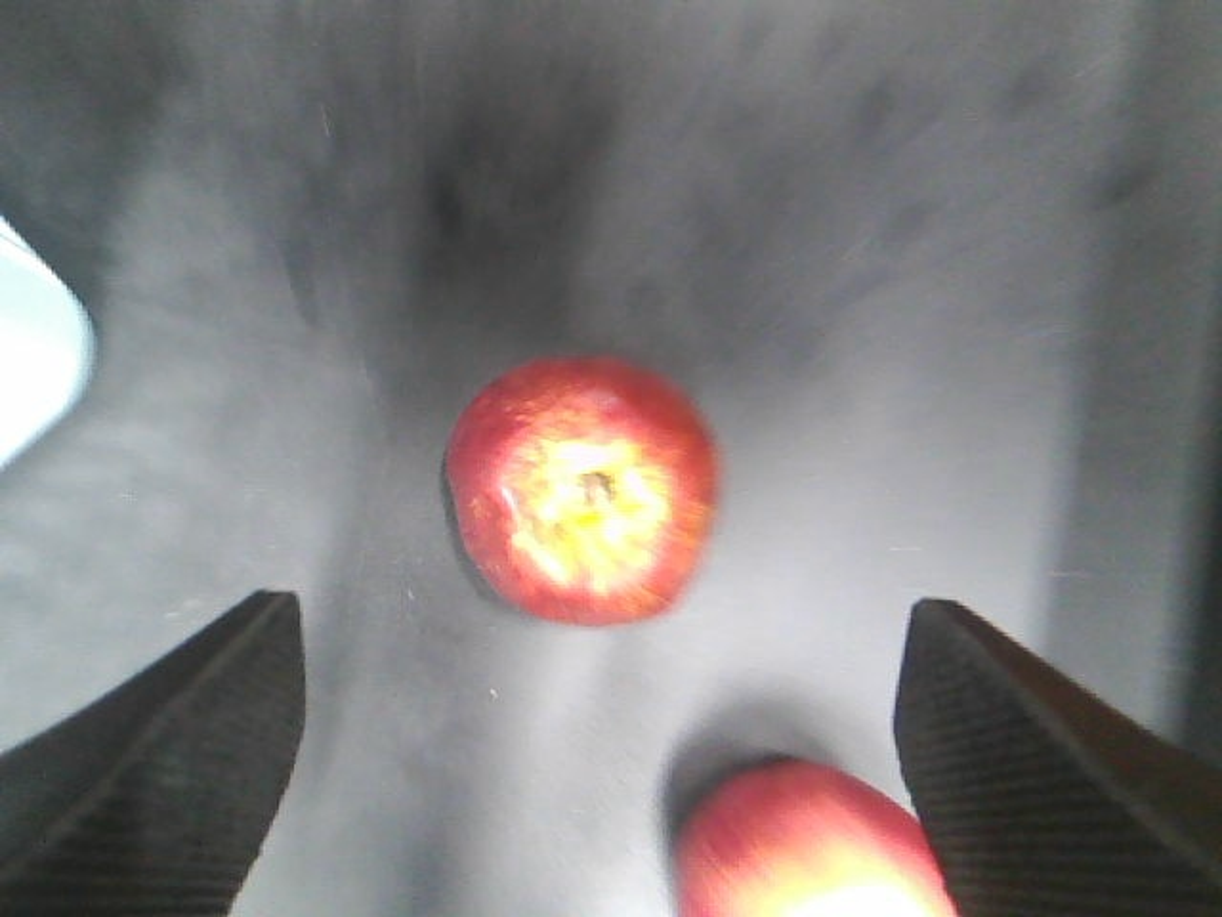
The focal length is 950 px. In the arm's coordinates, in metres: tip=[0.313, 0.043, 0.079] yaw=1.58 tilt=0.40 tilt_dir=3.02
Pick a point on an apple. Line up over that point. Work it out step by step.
Apple: pixel (583, 490)
Where the gripper would land: (583, 566)
Offset right in the picture ≈ -0.001 m
Offset up in the picture ≈ 0.018 m
Picture right, in the arm's axes = (cos(yaw), sin(yaw)) = (cos(1.58), sin(1.58)) = (-0.009, 1.000)
Picture up, in the arm's axes = (-sin(yaw), cos(yaw)) = (-1.000, -0.009)
Move = offset right · picture right + offset up · picture up = -0.001 · (-0.009, 1.000) + 0.018 · (-1.000, -0.009) = (-0.018, -0.001) m
Target = tip + move = (0.313, 0.043) + (-0.018, -0.001) = (0.295, 0.042) m
Length of the move = √((-0.018)² + (-0.001)²) = 0.018 m
Lined up before moving (within 0.02 m)? 0.018 < 0.02, so yes
